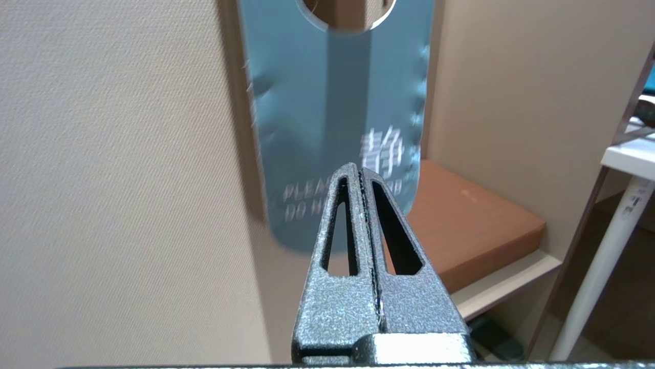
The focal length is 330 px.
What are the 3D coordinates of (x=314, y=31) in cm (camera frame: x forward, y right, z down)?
(14.1, -0.6, -6.7)

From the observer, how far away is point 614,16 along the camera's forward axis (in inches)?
23.94

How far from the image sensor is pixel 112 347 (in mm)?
211

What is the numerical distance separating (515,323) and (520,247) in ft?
1.082

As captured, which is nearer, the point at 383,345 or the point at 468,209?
the point at 383,345

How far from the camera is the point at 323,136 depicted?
0.164 metres

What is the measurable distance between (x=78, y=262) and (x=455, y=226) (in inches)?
28.61

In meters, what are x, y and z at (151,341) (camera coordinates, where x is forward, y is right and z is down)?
(0.223, -0.119, 0.102)

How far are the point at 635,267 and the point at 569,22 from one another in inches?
46.27

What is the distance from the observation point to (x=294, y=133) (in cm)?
15.7

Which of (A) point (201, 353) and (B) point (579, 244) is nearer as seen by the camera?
(A) point (201, 353)

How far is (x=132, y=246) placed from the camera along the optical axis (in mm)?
191

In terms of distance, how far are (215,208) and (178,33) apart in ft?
0.326

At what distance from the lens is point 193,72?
170mm

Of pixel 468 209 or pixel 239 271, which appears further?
pixel 468 209

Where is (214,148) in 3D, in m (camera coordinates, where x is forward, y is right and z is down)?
(0.191, -0.065, -0.023)

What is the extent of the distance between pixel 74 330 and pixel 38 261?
51 millimetres

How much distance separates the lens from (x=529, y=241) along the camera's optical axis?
30.89 inches

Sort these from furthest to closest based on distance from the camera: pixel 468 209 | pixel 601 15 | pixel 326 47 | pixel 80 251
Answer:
pixel 468 209, pixel 601 15, pixel 80 251, pixel 326 47

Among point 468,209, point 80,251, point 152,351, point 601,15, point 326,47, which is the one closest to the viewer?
point 326,47

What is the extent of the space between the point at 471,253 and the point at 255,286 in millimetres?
564

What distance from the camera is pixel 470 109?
927 millimetres

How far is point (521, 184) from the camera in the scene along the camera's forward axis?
0.843 m
